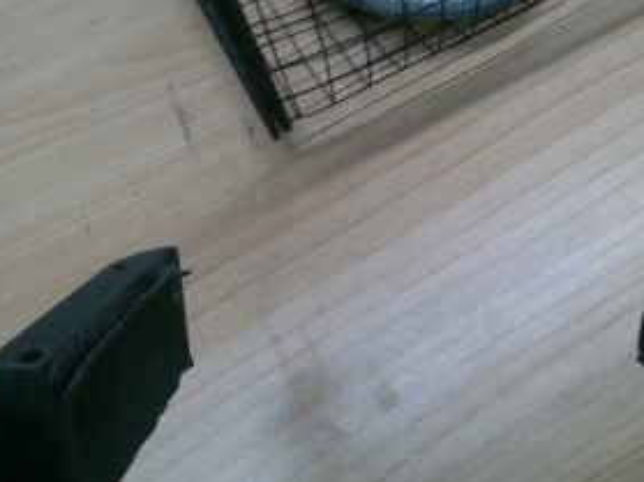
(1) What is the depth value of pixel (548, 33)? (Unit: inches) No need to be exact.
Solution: 7 inches, roughly.
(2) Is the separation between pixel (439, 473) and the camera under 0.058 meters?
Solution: no
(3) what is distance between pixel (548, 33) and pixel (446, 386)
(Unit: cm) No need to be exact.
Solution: Straight line: 13 centimeters.
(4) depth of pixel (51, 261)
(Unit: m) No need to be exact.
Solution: I'd estimate 0.18 meters.
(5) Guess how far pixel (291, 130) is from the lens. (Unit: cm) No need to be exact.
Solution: Pixel (291, 130) sits about 18 centimeters away.
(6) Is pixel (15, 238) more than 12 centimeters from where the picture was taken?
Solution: yes
